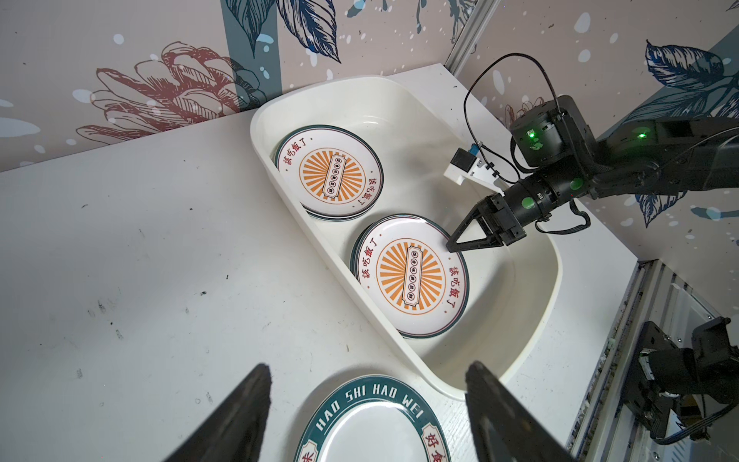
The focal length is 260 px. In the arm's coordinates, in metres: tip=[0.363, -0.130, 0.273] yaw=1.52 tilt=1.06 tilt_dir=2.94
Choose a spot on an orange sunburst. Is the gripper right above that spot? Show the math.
Orange sunburst: at (314, 166)
Going straight down, the gripper lands at: (307, 396)
Error right in the image ≈ -0.027 m (measured parallel to the ground, though from here the point appears right of the landing spot)
Error up in the image ≈ 0.307 m
Image right, in the arm's axes = (cos(yaw), sin(yaw)) = (cos(1.52), sin(1.52)) = (0.051, 0.999)
Image up, in the arm's axes = (-sin(yaw), cos(yaw)) = (-0.999, 0.051)
Move = error right * image right + error up * image up = -0.027 * (0.051, 0.999) + 0.307 * (-0.999, 0.051) = (-0.308, -0.011) m
Target = tip + move = (0.363, -0.130) + (-0.308, -0.011) = (0.055, -0.141) m
Distance to move = sqrt((-0.308)^2 + (-0.011)^2) = 0.308 m
Lined up (within 0.02 m)? 0.308 >= 0.02, so no
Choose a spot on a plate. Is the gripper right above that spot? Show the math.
Plate: at (375, 420)
Going straight down, the gripper lands at: (307, 396)
Error right in the image ≈ 0.084 m
Error up in the image ≈ -0.025 m
Image right, in the arm's axes = (cos(yaw), sin(yaw)) = (cos(1.52), sin(1.52)) = (0.051, 0.999)
Image up, in the arm's axes = (-sin(yaw), cos(yaw)) = (-0.999, 0.051)
Move = error right * image right + error up * image up = 0.084 * (0.051, 0.999) + (-0.025) * (-0.999, 0.051) = (0.029, 0.083) m
Target = tip + move = (0.363, -0.130) + (0.029, 0.083) = (0.392, -0.047) m
Distance to move = sqrt(0.029^2 + 0.083^2) = 0.088 m
Lined up (within 0.02 m)? 0.088 >= 0.02, so no
